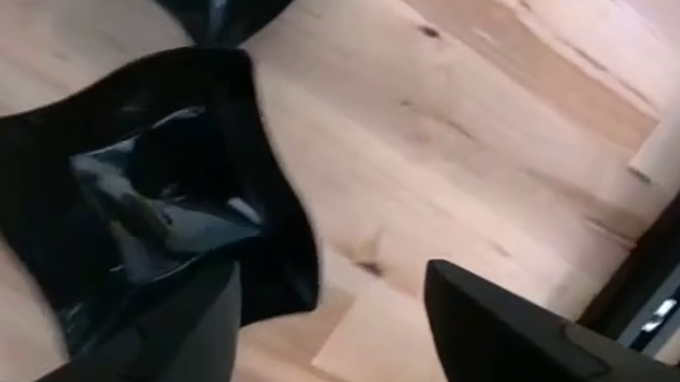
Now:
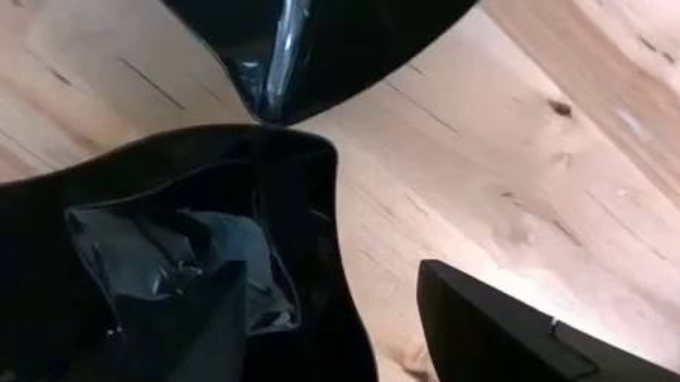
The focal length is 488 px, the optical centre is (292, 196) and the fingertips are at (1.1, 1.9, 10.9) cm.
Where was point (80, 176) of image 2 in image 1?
[78, 108]
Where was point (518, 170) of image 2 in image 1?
[410, 83]
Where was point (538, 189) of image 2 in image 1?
[428, 96]
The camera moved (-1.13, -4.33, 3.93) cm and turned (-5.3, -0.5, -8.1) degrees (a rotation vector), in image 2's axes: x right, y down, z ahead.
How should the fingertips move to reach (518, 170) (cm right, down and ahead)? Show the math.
In image 1: (410, 83)
Lens distortion: small
Without the rotation = (410, 83) rotated by (5.3, 0.5, 8.1) degrees = (436, 53)
Parallax in y = 53 − 170 = -117 px
Pixels from centre = 53 − 196 = -143 px
Depth = (focal length × move down − pixels from centre × move ahead) ÷ parallax = (488 × (-4.33) − (-143) × 3.93) ÷ (-117) = (-2113.04 − (-561.99)) ÷ (-117) = -1551.05 ÷ (-117) = 13.3 cm
Right of the camera = (x − centre x) × depth ÷ focal length = (518 − 292) × 13.3 ÷ 488 = 6.2 cm
Down from the camera = (y − centre y) × depth ÷ focal length = (170 − 196) × 13.3 ÷ 488 = -0.7 cm
Offset = (right, down, depth) − fingertips = (6.2, -0.7, 13.3) − (1.1, 1.9, 10.9) = (5.1, -2.6, 2.4) cm
Between the fingers? no
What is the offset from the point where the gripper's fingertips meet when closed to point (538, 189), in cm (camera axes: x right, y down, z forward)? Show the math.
In image 1: (428, 96)
Lens distortion: small
Without the rotation = (428, 96) rotated by (5.3, 0.5, 8.1) degrees = (452, 69)
Parallax in y = 69 − 189 = -120 px
Pixels from centre = 69 − 196 = -127 px
Depth = (focal length × move down − pixels from centre × move ahead) ÷ parallax = (488 × (-4.33) − (-127) × 3.93) ÷ (-120) = (-2113.04 − (-499.11)) ÷ (-120) = -1613.93 ÷ (-120) = 13.4 cm
Right of the camera = (x − centre x) × depth ÷ focal length = (538 − 292) × 13.4 ÷ 488 = 6.8 cm
Down from the camera = (y − centre y) × depth ÷ focal length = (189 − 196) × 13.4 ÷ 488 = -0.2 cm
Offset = (right, down, depth) − fingertips = (6.8, -0.2, 13.4) − (1.1, 1.9, 10.9) = (5.7, -2.1, 2.5) cm
Between the fingers? no
